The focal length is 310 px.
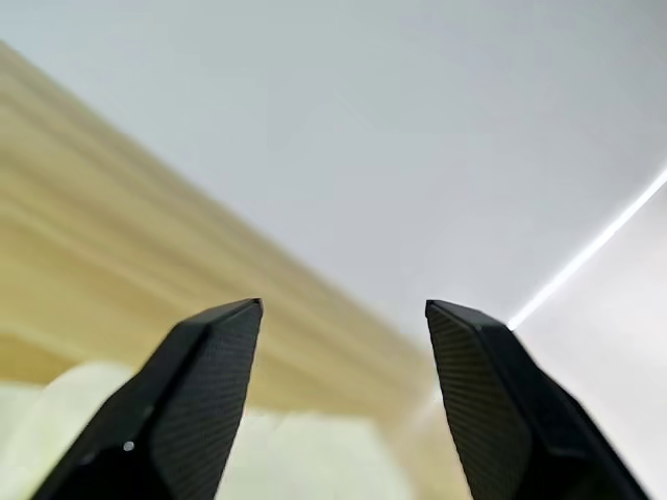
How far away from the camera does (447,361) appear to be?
0.084m

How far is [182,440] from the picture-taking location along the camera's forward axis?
2.30 inches

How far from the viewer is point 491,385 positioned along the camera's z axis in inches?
2.40

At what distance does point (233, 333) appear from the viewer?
0.081 metres

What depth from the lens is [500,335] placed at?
68 mm

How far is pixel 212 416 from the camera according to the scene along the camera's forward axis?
0.070 metres

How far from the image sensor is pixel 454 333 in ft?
0.255
